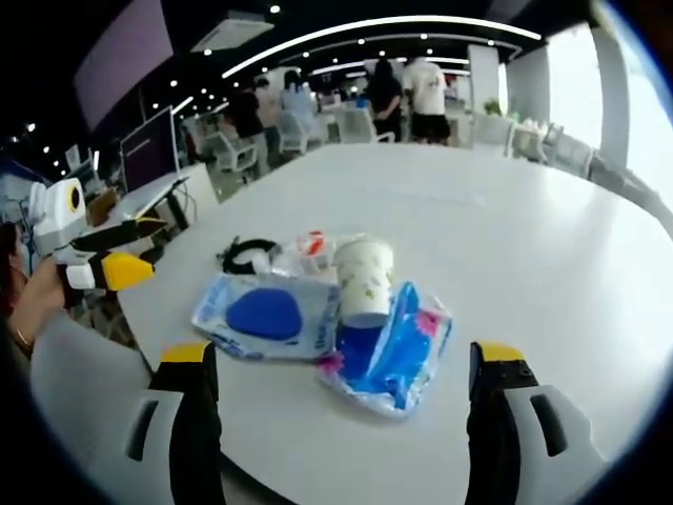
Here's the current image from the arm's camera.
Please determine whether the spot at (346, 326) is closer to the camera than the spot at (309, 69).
Yes
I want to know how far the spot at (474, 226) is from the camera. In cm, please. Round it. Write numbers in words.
Thirty-seven centimetres
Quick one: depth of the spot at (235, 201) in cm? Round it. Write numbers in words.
Sixty-four centimetres
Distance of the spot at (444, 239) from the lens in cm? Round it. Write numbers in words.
Thirty-five centimetres
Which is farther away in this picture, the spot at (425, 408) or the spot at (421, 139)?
The spot at (421, 139)
